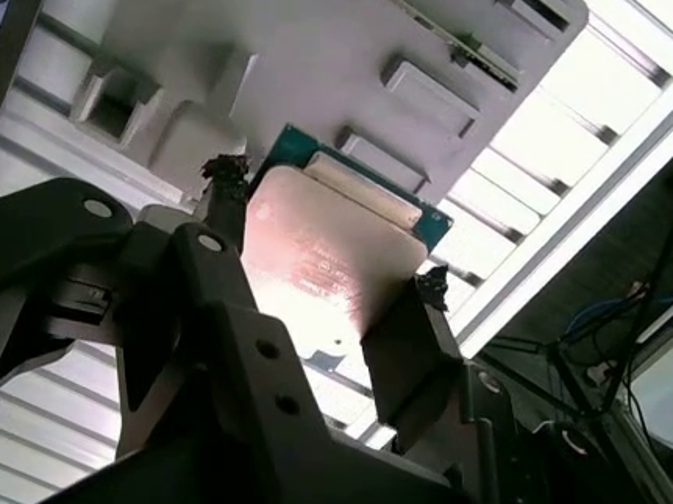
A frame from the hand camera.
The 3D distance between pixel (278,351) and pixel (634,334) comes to 130.4cm.
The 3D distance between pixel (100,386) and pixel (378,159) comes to 27.3cm.
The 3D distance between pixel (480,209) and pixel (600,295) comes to 118.6cm.
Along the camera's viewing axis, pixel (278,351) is 8.6cm out.
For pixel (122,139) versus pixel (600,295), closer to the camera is pixel (122,139).
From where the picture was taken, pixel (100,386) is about 45.8cm away.
